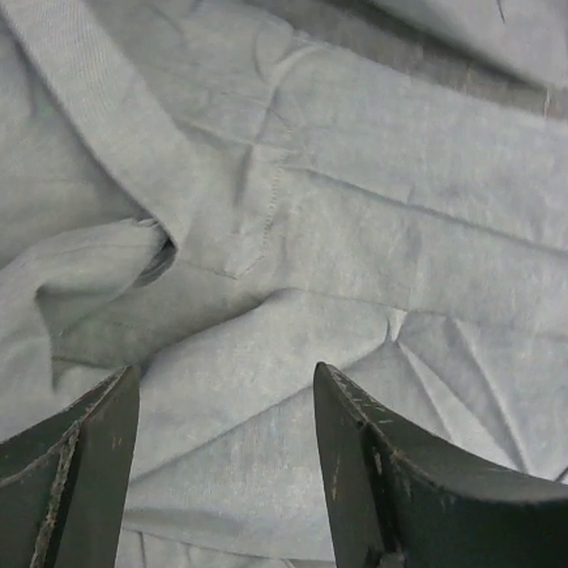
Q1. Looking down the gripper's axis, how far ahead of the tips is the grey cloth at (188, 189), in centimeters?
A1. Around 15.0 cm.

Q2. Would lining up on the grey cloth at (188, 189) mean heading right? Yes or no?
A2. No.

